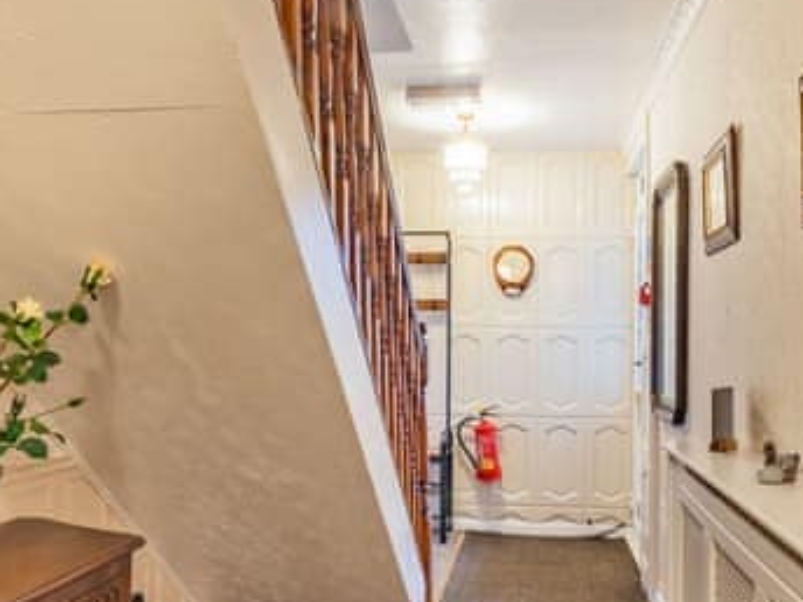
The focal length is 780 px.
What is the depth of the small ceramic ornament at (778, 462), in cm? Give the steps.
Opposite edges: (772, 440), (772, 485)
True size ~ 9.7 cm
Size in the image = 485 - 440 = 45 px
Distance from the camera = focal length * true size / size in the image = 780 * 9.7 / 45 = 168.1 cm
